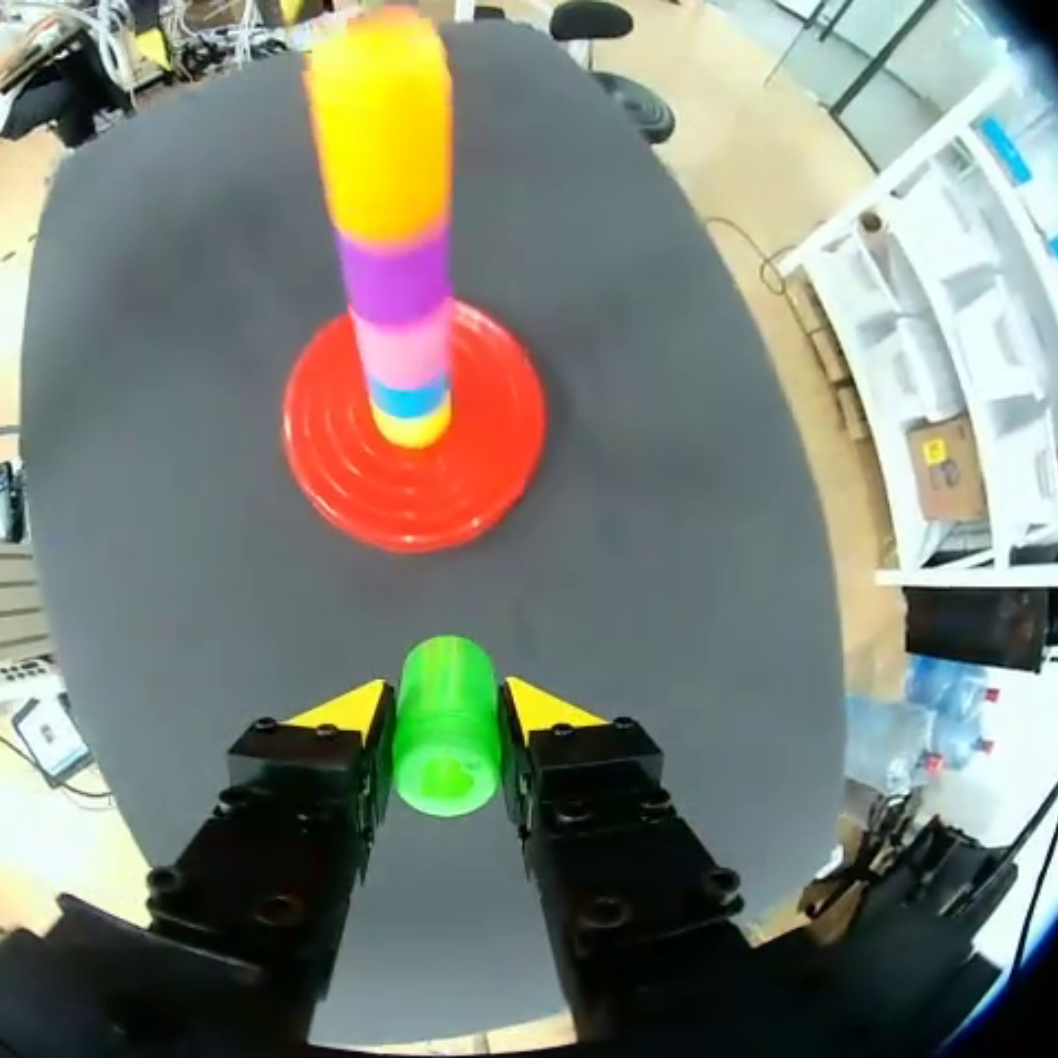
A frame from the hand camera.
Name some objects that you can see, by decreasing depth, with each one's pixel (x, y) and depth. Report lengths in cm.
- cardboard box: [853, 415]; 108.0 cm
- red plate: [445, 494]; 28.5 cm
- stacked colorful cups: [408, 220]; 10.9 cm

